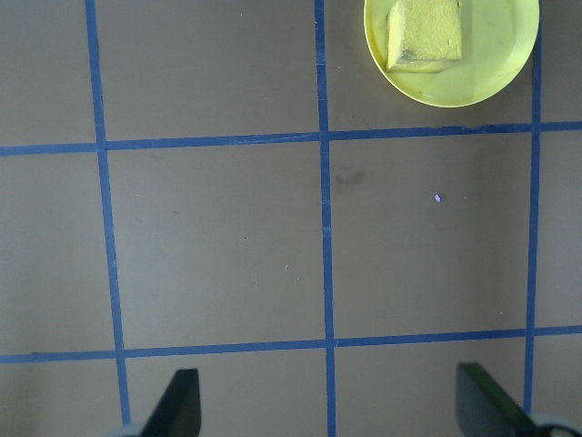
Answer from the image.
the point at (104,300) distance from viewpoint: 48.2 centimeters
depth to the point at (497,157): 47.2 centimeters
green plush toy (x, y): not in the image
